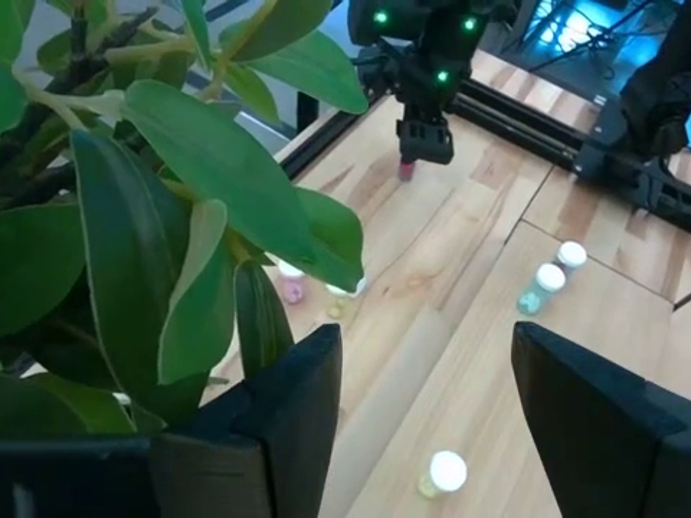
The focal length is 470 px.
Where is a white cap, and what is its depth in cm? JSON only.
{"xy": [448, 466], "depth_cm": 33.3}
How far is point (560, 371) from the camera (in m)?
0.082
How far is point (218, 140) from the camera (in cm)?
9.3
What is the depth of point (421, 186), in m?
0.628
